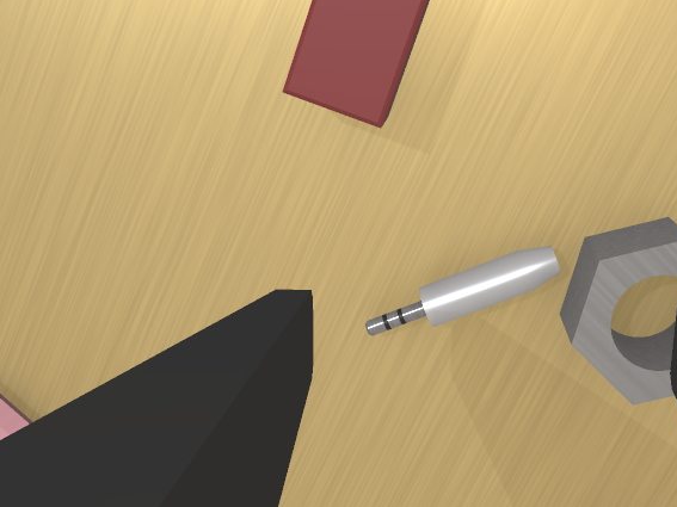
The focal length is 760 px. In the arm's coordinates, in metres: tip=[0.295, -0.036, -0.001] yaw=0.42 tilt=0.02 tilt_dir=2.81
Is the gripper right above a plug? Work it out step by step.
Plug: pixel (474, 289)
Going straight down, the gripper lands at: (478, 235)
Error right in the picture ≈ -0.001 m
Error up in the picture ≈ -0.009 m
Picture right, in the arm's axes = (cos(yaw), sin(yaw)) = (cos(0.42), sin(0.42)) = (0.913, 0.408)
Picture up, in the arm's axes = (-sin(yaw), cos(yaw)) = (-0.408, 0.913)
Move = error right × picture right + error up × picture up = -0.001 × (0.913, 0.408) + (-0.009) × (-0.408, 0.913) = (0.003, -0.009) m
Goal = tip + move = (0.295, -0.036) + (0.003, -0.009) = (0.298, -0.045) m
Distance to move = √(0.003² + (-0.009)²) = 0.009 m
Lined up (within 0.02 m)? 0.009 < 0.02, so yes
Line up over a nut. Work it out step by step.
Nut: pixel (617, 271)
Going straight down, the gripper lands at: (478, 235)
Error right in the picture ≈ 0.028 m
Error up in the picture ≈ -0.001 m
Picture right, in the arm's axes = (cos(yaw), sin(yaw)) = (cos(0.42), sin(0.42)) = (0.913, 0.408)
Picture up, in the arm's axes = (-sin(yaw), cos(yaw)) = (-0.408, 0.913)
Move = error right × picture right + error up × picture up = 0.028 × (0.913, 0.408) + (-0.001) × (-0.408, 0.913) = (0.026, 0.011) m
Goal = tip + move = (0.295, -0.036) + (0.026, 0.011) = (0.321, -0.025) m
Distance to move = √(0.026² + 0.011²) = 0.028 m
Lined up before the move (within 0.02 m)? 0.028 ≥ 0.02, so no
